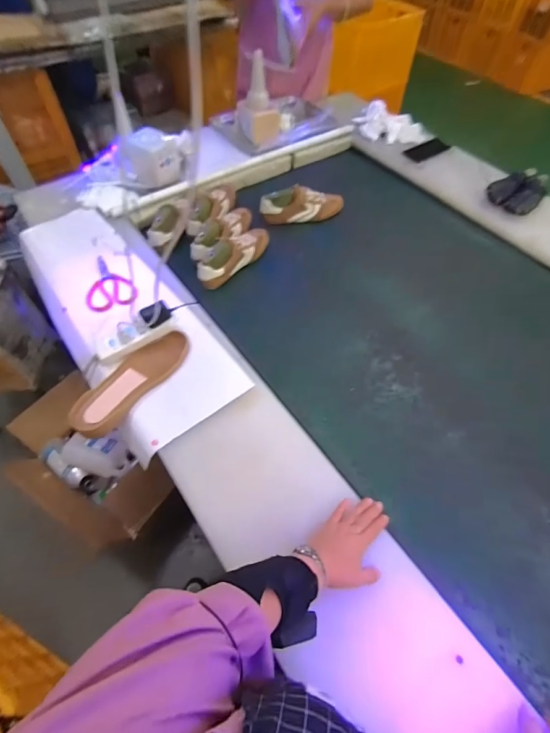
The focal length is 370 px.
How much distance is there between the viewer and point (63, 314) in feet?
2.810

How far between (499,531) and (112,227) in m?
1.150

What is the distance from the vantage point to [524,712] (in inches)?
18.77

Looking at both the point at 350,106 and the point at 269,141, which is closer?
the point at 269,141

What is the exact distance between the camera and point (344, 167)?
134.7 centimetres

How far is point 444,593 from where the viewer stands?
63.7cm

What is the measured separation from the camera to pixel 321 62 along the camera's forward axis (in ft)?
4.649

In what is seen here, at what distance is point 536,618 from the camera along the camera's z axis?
0.576 metres

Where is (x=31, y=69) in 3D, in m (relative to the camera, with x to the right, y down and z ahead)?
(-1.207, -1.474, 1.831)

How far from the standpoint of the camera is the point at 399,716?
0.491 metres

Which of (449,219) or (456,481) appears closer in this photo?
(456,481)

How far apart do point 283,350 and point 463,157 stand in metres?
0.863

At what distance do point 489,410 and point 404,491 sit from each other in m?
0.479

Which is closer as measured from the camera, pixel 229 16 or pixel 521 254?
pixel 521 254

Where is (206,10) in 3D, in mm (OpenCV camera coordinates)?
(-394, -2052, 2129)

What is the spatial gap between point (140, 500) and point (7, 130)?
6.410 ft

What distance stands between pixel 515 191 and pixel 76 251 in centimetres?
126.7

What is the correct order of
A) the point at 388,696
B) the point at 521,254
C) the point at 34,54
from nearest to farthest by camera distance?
the point at 388,696, the point at 521,254, the point at 34,54

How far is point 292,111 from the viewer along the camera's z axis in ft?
4.773

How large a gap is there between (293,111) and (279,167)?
380 mm

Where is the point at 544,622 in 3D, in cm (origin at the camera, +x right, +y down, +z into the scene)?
(42.1, 39.9, 57.5)

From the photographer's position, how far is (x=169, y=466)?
0.639 meters

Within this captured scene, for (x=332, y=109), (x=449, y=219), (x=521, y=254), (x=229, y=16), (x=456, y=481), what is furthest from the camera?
(x=229, y=16)
